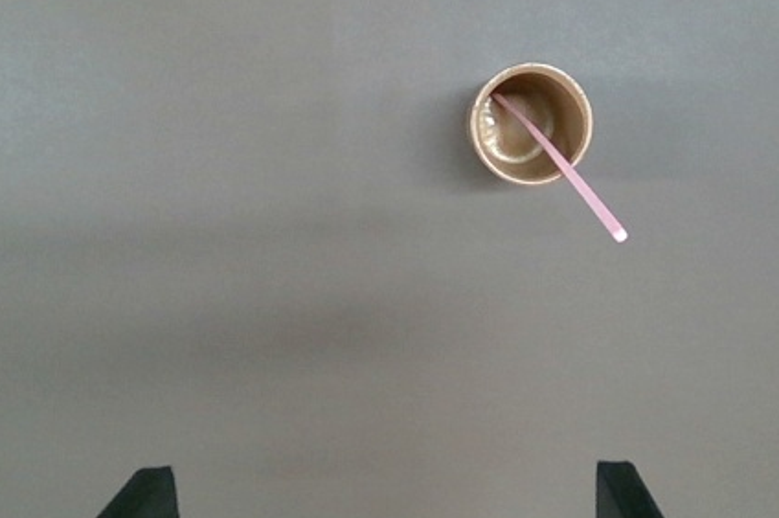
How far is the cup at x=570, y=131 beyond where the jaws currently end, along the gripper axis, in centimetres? 37.8 cm.
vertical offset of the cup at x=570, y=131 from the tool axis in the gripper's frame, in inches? Up by 3.2 in.
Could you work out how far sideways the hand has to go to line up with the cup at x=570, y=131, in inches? Right by 4.6 in.
